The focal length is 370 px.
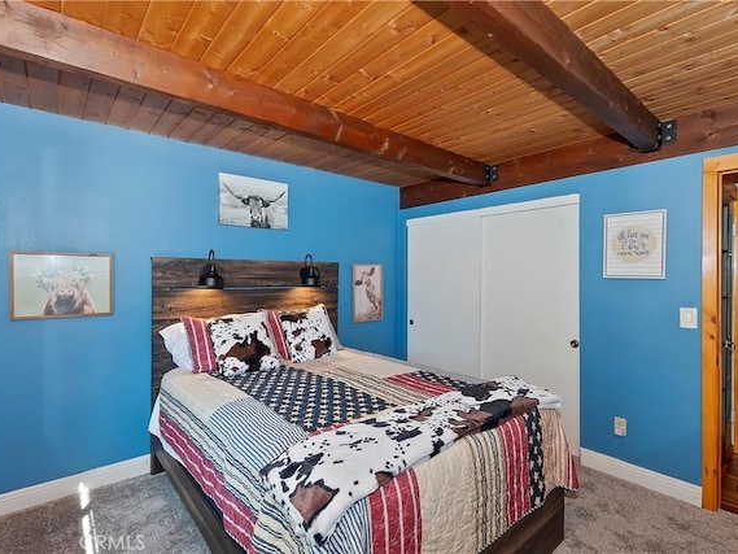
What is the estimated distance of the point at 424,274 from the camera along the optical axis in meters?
4.11

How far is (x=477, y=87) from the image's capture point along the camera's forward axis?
6.81 feet

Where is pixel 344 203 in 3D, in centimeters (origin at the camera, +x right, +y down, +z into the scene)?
(-26, -77, 386)

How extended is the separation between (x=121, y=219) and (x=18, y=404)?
50.7 inches

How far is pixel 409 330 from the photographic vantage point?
4278 mm

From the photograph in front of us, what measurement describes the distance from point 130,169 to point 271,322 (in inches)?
58.8

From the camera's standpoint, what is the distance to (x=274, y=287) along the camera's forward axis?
331 cm

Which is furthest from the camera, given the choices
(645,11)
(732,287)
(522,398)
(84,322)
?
(732,287)

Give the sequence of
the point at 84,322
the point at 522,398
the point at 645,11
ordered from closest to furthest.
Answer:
the point at 645,11 → the point at 522,398 → the point at 84,322

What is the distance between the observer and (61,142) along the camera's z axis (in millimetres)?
2330

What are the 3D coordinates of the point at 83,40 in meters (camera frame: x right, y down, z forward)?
(-1.17, -0.97, 1.49)

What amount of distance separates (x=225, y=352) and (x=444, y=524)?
5.77 feet

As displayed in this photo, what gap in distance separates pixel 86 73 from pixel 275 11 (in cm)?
85

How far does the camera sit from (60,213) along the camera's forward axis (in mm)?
2328

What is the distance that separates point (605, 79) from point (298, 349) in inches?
98.9

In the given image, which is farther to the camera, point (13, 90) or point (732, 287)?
point (732, 287)

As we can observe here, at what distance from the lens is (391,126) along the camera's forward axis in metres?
2.61

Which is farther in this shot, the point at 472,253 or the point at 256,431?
the point at 472,253

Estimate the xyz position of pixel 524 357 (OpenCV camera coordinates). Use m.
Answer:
(1.34, 0.70, 3.27)

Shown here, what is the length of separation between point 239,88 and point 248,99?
0.06 m

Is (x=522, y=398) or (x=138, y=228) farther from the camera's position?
(x=138, y=228)

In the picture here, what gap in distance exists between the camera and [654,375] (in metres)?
2.61

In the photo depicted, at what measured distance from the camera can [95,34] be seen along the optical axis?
151 centimetres
